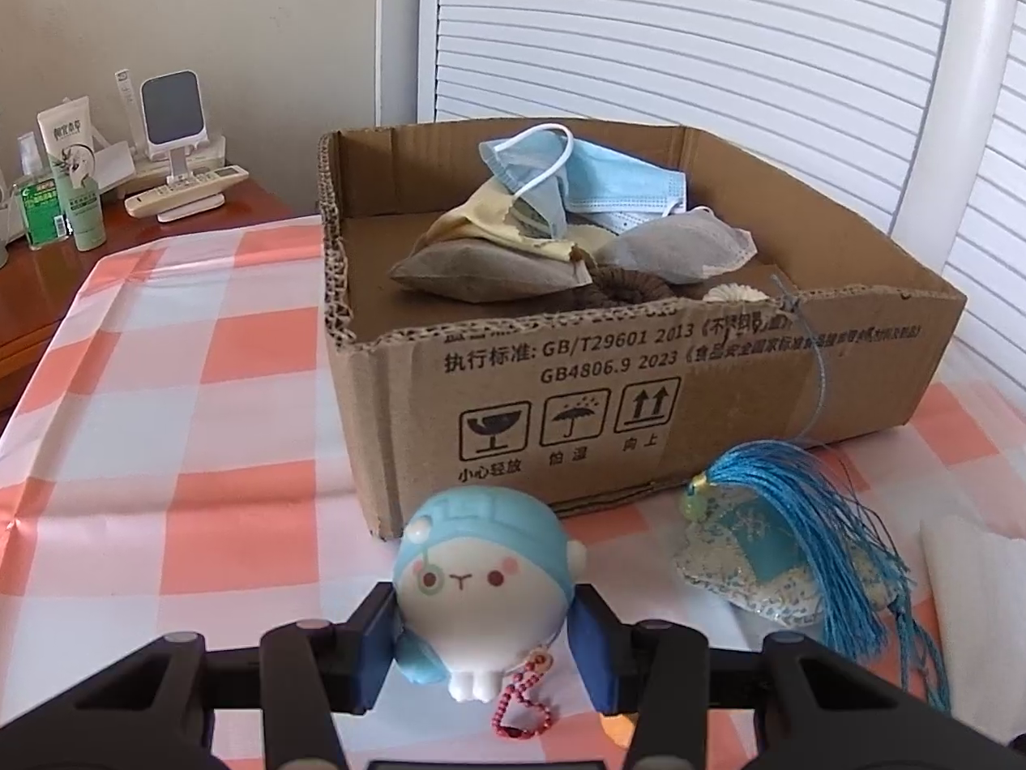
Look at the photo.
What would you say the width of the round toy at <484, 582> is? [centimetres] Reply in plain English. The round toy at <484, 582> is roughly 4.0 cm across.
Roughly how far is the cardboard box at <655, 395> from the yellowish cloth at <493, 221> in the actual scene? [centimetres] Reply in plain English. Going straight from the cardboard box at <655, 395> to the yellowish cloth at <493, 221> covers 13.2 cm.
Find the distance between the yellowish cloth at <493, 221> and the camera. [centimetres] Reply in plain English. From the viewpoint of this photo, the yellowish cloth at <493, 221> is 26.1 cm away.
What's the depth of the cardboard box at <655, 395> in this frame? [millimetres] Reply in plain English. Measured from the camera, the cardboard box at <655, 395> is 176 mm away.
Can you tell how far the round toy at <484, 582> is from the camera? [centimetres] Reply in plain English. Measured from the camera, the round toy at <484, 582> is 12.8 cm away.
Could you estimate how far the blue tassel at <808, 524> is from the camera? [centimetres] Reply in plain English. The estimated depth of the blue tassel at <808, 524> from the camera is 16.1 cm.
